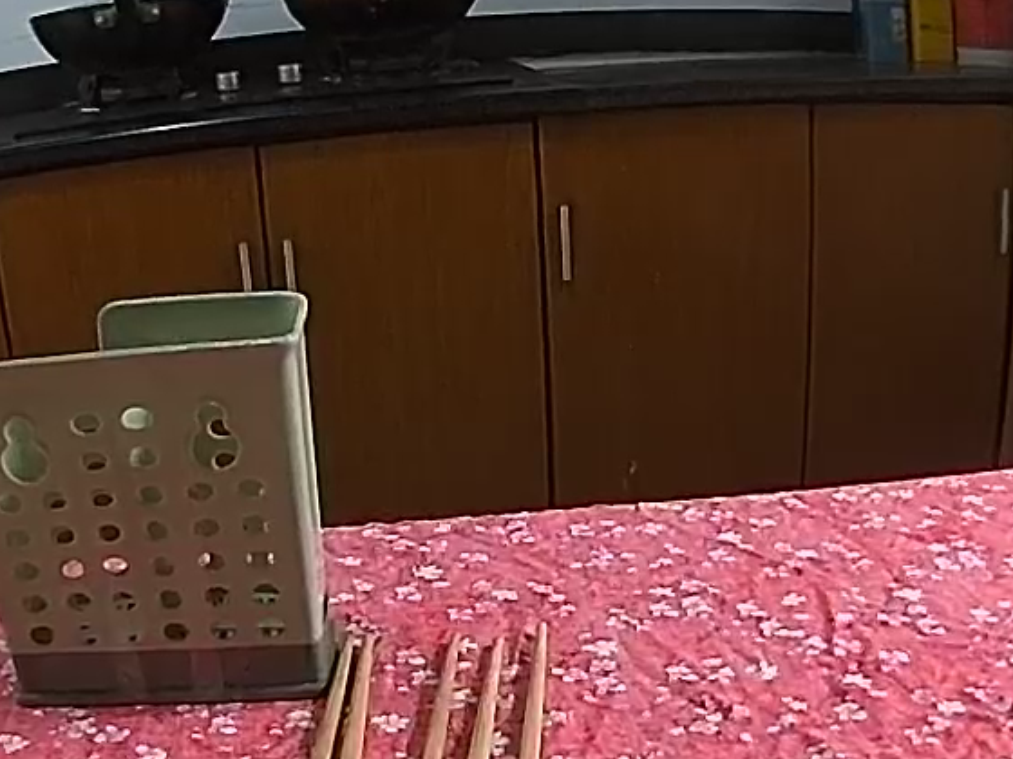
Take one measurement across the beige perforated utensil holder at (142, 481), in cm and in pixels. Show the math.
Physical span ≈ 14.9 cm
Opposite edges: (113, 303), (149, 699)
Span in pixels = √((149 − 113)² + (699 − 303)²) = 398 px
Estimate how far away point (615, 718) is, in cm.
38.3
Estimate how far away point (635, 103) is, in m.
1.419
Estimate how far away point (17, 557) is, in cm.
38.3
